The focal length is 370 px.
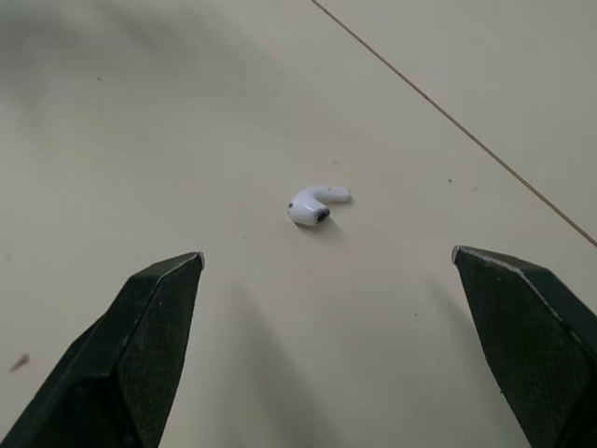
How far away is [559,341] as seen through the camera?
6.2cm

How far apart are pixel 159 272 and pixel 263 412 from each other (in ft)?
0.218

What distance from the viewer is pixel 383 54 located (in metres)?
0.233

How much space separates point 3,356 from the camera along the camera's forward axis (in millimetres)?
133

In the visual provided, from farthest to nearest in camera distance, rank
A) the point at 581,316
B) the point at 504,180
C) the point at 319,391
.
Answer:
the point at 504,180, the point at 319,391, the point at 581,316

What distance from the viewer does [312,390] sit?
0.405ft

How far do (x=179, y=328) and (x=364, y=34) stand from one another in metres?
0.232

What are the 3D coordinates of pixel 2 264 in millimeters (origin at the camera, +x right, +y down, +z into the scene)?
(-126, 17, 151)

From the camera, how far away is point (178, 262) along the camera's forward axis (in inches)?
3.55

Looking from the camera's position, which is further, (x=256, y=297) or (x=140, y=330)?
(x=256, y=297)

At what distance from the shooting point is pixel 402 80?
220mm

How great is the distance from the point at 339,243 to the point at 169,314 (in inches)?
3.71

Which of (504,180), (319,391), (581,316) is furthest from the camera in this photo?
(504,180)

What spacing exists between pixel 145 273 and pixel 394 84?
192 millimetres

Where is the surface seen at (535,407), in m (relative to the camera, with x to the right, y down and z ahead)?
(0.044, 0.034, 0.067)

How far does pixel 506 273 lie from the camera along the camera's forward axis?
78 millimetres

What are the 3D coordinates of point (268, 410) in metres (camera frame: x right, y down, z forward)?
(-0.010, 0.060, 0.118)

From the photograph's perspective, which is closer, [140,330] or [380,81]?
[140,330]

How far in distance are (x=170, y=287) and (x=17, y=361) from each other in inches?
3.96

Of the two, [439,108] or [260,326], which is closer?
[260,326]

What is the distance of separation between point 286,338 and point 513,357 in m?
0.078

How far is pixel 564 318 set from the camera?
62 millimetres

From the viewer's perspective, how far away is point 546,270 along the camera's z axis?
7.4cm
